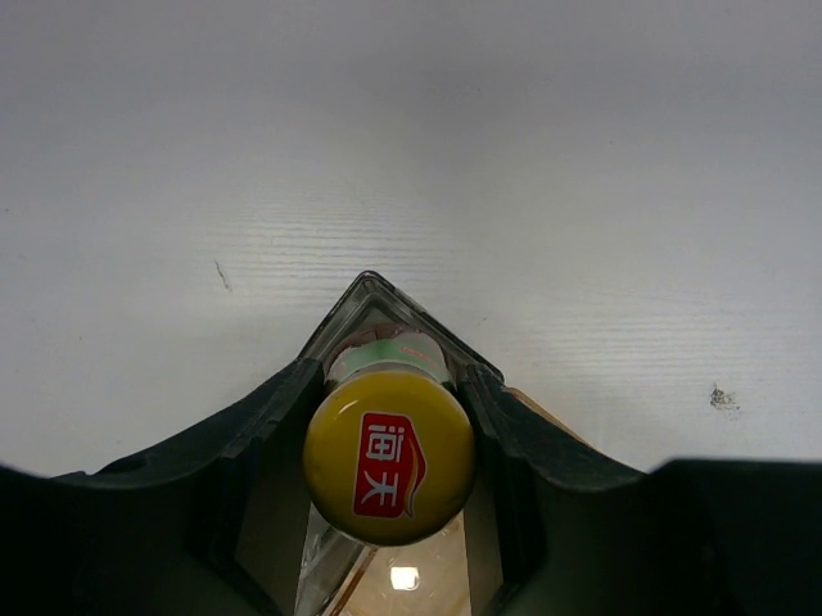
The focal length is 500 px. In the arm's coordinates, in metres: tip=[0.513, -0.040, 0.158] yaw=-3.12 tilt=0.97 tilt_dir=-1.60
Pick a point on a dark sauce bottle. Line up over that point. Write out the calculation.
Dark sauce bottle: at (389, 456)
Where the gripper would land: (387, 373)
Gap right in the picture ≈ -0.001 m
Gap up in the picture ≈ -0.013 m
Picture right, in the arm's axes = (cos(yaw), sin(yaw)) = (cos(-3.12), sin(-3.12)) = (-1.000, -0.022)
Picture up, in the arm's axes = (-sin(yaw), cos(yaw)) = (0.022, -1.000)
Move = gap right * picture right + gap up * picture up = -0.001 * (-1.000, -0.022) + (-0.013) * (0.022, -1.000) = (0.001, 0.013) m
Target = tip + move = (0.513, -0.040) + (0.001, 0.013) = (0.514, -0.027) m
Length of the move = sqrt(0.001^2 + 0.013^2) = 0.013 m
Lined up before the move (within 0.02 m)? 0.013 < 0.02, so yes
